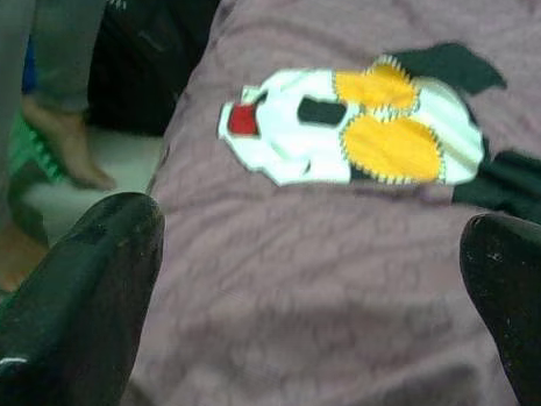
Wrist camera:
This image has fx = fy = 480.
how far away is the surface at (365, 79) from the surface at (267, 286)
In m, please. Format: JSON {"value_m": 0.243}
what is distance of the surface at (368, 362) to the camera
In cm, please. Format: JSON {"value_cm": 18.0}
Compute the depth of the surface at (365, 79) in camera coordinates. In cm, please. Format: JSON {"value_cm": 38.9}
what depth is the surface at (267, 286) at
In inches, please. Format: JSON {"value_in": 8.1}
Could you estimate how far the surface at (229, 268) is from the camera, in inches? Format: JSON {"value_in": 8.8}
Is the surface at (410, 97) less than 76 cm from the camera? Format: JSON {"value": true}
